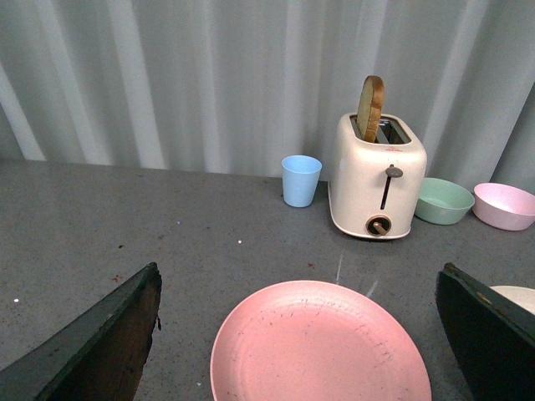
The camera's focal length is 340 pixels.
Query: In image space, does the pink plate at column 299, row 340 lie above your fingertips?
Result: no
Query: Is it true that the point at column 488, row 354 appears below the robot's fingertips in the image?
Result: yes
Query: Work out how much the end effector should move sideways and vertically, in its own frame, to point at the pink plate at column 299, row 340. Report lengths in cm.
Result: 3cm to the right; 28cm down
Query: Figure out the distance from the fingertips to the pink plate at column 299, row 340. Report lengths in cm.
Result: 34cm
